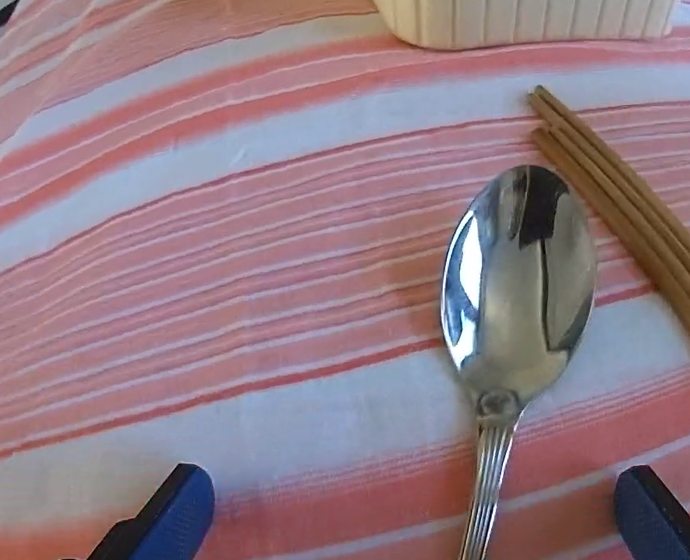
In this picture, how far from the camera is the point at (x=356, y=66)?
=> 19.7 centimetres
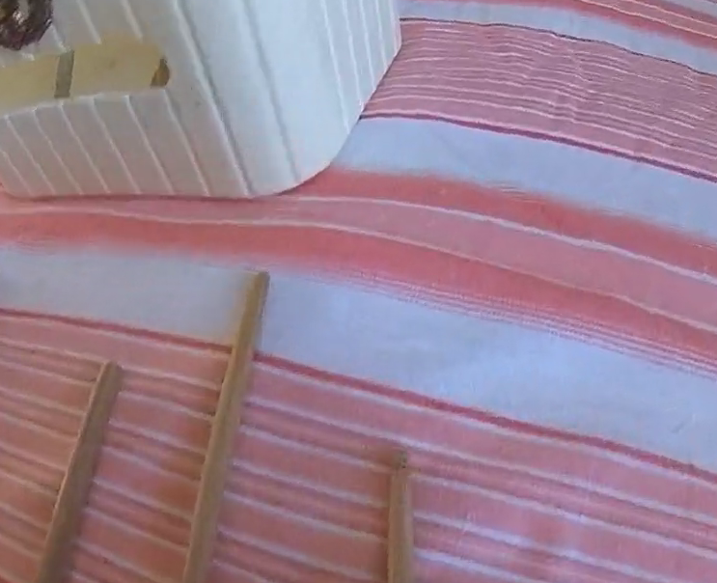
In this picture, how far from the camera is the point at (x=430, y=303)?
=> 15.9 centimetres
